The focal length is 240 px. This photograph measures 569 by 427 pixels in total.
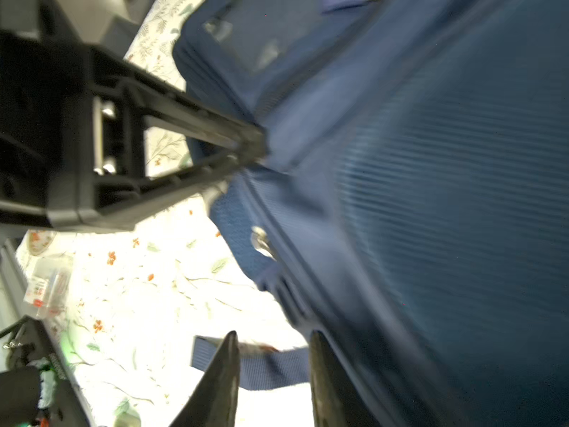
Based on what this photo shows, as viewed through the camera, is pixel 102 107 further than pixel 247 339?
No

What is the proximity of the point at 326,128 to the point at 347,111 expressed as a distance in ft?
0.035

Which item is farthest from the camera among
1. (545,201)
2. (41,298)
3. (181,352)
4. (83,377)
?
(41,298)

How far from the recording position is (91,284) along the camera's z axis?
31.3cm

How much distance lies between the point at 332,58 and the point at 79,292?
40.5 centimetres

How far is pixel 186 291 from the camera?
0.824ft

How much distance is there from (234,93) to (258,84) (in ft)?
0.052

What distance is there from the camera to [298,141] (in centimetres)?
11.2

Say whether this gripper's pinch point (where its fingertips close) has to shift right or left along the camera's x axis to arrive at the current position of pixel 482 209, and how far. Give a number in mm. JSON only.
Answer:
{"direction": "right", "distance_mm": 68}

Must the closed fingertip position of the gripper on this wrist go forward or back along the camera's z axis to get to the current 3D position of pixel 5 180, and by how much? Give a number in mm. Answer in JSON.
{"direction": "back", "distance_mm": 29}

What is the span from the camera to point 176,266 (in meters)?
0.264

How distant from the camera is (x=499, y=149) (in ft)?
0.259

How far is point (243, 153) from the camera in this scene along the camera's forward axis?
0.370 ft

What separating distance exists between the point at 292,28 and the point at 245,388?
253 mm

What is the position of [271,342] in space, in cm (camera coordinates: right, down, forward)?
(-1.2, 10.2, 20.5)

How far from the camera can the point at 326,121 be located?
10.7 centimetres

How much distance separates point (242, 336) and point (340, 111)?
0.193 meters

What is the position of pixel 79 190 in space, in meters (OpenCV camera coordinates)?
(-0.070, -0.007, 0.080)

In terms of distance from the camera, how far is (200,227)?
0.867 feet

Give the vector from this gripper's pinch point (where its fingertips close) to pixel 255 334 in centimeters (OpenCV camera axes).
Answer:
(-2.2, 5.1, 11.6)

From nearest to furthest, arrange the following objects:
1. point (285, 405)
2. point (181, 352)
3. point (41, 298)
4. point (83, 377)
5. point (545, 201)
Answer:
point (545, 201) → point (285, 405) → point (181, 352) → point (83, 377) → point (41, 298)

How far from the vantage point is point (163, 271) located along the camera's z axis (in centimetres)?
27.0

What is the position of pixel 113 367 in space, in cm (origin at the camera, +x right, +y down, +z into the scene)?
(-19.2, 16.1, 26.5)

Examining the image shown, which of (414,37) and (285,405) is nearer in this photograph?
(414,37)

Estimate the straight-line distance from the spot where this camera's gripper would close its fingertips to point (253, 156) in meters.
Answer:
0.077

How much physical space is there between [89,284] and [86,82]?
32.8 cm
